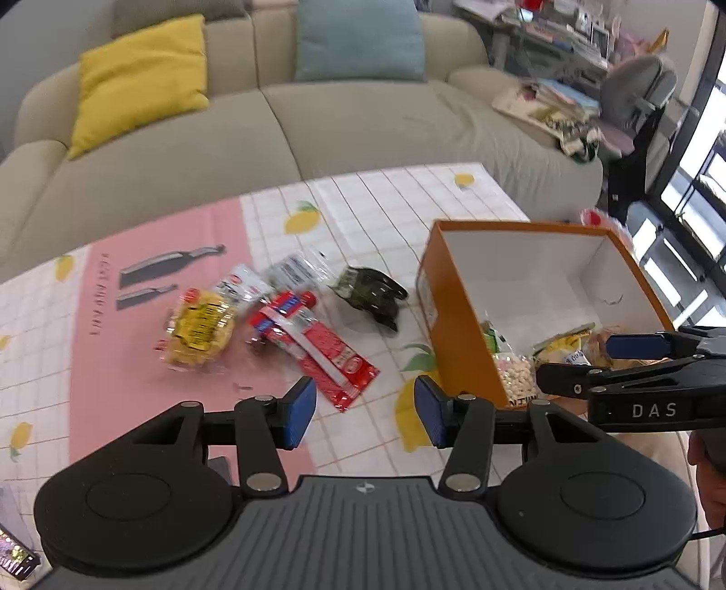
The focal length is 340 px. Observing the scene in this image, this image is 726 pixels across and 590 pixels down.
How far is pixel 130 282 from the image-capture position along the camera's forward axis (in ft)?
1.330

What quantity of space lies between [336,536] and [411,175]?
2.085ft

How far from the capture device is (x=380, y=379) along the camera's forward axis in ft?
1.172

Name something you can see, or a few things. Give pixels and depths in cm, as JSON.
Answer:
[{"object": "dark green packet", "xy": [372, 290], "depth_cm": 39.6}, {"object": "beige sofa", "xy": [317, 127], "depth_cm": 70.1}, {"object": "yellow cushion", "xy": [140, 81], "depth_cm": 63.3}, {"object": "yellow packet", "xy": [199, 331], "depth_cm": 32.8}, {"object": "long red packet", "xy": [317, 341], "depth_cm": 35.3}]

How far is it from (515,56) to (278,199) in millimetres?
1467

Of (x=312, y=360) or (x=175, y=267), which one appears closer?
(x=312, y=360)

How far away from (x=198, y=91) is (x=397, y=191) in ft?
2.209

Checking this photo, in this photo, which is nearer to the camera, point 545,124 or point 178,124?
point 178,124

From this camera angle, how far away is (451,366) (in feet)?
1.079

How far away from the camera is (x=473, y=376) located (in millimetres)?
278

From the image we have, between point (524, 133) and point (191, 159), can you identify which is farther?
point (524, 133)

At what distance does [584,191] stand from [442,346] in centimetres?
94.0

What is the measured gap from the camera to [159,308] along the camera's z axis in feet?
1.258

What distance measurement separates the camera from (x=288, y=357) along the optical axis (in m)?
0.364

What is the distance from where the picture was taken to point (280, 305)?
364 millimetres

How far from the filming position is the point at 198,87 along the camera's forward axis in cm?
71.9

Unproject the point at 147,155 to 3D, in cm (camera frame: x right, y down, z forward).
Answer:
(-49.3, -33.5, 59.6)

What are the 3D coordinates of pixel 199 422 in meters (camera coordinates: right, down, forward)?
(-0.046, 0.033, 0.082)
